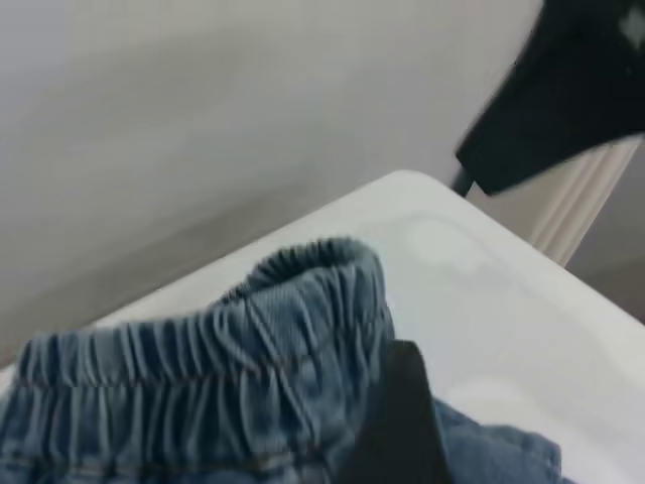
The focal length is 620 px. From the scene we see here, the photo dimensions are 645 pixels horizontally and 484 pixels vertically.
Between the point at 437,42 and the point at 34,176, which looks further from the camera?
the point at 437,42

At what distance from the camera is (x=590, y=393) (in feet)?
1.19

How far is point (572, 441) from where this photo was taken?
1.101 ft

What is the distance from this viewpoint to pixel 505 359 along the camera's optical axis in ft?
1.20

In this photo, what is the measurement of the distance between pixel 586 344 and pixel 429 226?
129 mm

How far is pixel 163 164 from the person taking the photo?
16.83 inches

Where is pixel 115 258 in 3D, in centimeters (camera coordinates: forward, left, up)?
(44.5, 15.3, -0.7)

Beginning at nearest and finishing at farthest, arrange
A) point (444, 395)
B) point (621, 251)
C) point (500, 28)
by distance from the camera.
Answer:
point (444, 395) < point (500, 28) < point (621, 251)

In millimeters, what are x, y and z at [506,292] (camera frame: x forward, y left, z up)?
(411, -118, -29)

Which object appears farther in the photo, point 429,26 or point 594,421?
point 429,26

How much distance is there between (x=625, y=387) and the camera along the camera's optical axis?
1.227 feet

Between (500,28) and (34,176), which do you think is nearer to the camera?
(34,176)

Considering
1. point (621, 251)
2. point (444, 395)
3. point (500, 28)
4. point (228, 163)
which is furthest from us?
point (621, 251)

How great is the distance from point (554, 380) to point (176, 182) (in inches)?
11.21

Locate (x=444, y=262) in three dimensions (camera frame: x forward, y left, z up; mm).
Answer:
(419, -79, -9)

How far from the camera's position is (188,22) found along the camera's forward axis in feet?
1.23

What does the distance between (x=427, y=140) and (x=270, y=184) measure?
25.6 cm

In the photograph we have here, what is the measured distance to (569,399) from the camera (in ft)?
1.17

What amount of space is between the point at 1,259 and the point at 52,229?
0.03 metres

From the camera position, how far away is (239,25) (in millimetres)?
406

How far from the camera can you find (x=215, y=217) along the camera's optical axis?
503mm

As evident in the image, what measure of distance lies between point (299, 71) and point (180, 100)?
10.9cm

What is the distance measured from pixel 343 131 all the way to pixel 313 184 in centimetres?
5.6
